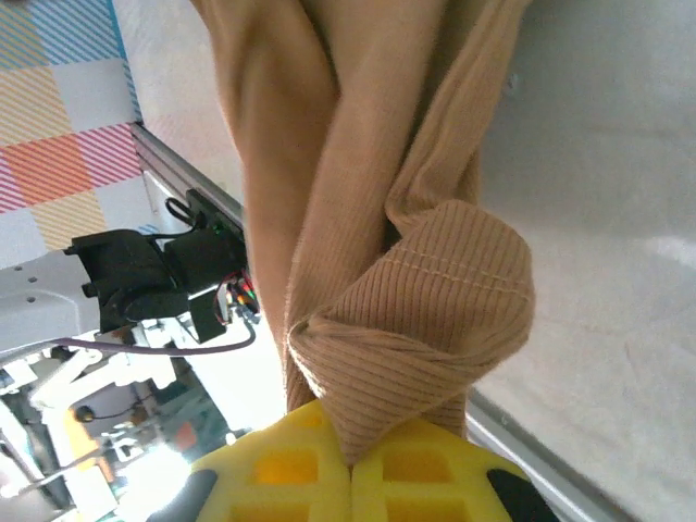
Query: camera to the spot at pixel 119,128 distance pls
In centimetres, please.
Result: 62.3cm
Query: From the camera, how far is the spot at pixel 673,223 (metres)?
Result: 0.138m
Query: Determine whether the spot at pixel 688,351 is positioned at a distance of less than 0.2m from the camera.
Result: Yep
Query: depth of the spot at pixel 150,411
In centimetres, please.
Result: 314.8cm
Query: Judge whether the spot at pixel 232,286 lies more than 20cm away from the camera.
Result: Yep
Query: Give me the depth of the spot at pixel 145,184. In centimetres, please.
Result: 68.7cm
